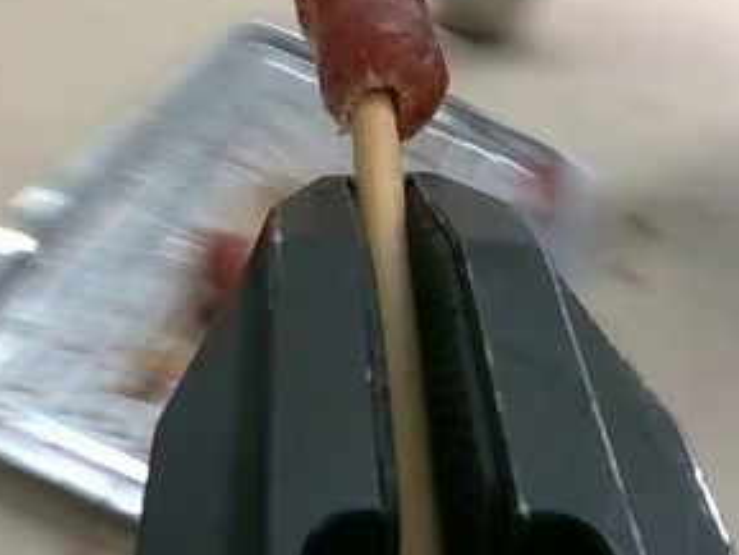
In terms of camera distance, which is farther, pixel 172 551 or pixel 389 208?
pixel 389 208

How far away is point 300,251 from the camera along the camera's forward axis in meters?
0.078

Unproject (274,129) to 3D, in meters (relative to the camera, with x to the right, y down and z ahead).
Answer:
(-0.031, -0.048, 0.325)

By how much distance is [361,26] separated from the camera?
11.7cm

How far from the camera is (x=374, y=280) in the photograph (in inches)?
3.07

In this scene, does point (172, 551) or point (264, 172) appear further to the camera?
point (264, 172)

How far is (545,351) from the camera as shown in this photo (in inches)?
2.79

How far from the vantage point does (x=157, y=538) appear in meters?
0.062

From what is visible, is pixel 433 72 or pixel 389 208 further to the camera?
pixel 433 72

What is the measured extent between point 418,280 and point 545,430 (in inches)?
0.85

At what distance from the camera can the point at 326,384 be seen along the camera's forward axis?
6.7cm

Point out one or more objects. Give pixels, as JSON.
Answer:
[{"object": "wooden skewer", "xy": [395, 377]}]

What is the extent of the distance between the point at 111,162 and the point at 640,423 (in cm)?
23.4

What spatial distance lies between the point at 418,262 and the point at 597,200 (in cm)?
28.8

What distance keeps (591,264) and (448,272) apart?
0.844ft

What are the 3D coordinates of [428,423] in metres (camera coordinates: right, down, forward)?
(0.004, 0.011, 0.076)

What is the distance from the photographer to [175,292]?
0.245m

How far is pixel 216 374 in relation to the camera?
2.83 inches
